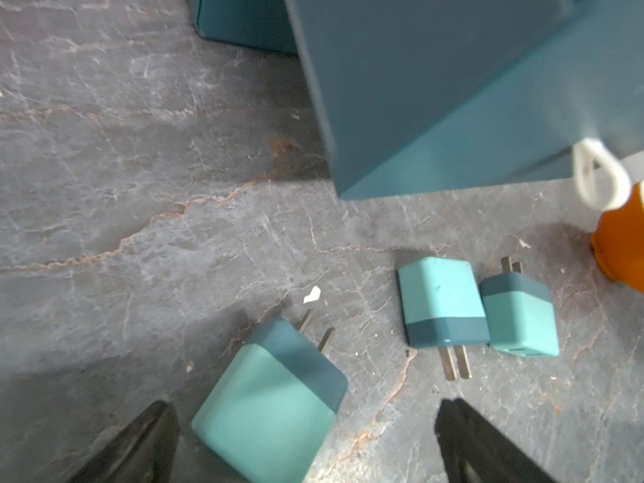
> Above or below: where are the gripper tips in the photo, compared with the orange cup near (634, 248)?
Below.
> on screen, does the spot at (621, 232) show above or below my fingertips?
Above.
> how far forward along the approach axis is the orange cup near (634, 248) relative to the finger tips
0.192 m.
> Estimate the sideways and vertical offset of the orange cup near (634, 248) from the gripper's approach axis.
Right 0.307 m, down 0.052 m.
